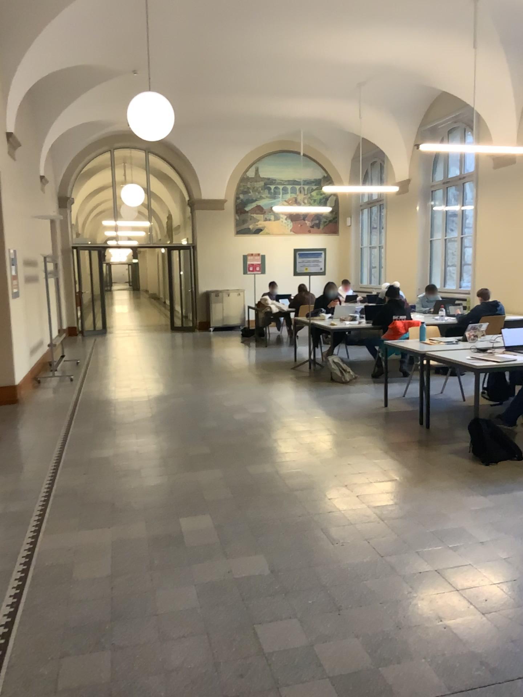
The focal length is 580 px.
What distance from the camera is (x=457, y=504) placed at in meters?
3.73

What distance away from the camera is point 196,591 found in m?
2.78

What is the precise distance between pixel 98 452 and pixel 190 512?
146cm

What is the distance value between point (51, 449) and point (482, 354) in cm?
368

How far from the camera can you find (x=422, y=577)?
2.86 metres

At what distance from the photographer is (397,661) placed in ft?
7.43

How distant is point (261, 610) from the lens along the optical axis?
2.61m

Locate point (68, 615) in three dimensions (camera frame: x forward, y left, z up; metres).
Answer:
(2.61, 0.86, -1.23)

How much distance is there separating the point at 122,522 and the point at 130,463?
1069 mm

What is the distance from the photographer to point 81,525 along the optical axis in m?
3.51

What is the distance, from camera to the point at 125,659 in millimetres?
2307

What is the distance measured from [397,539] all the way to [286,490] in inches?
37.7

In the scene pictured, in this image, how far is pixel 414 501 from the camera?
12.4 ft

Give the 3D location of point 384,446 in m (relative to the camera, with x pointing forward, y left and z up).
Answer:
(4.89, -1.04, -0.89)

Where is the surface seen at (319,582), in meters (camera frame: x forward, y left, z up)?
(2.82, -0.28, -1.17)

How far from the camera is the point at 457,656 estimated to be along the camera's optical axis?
2.30 meters
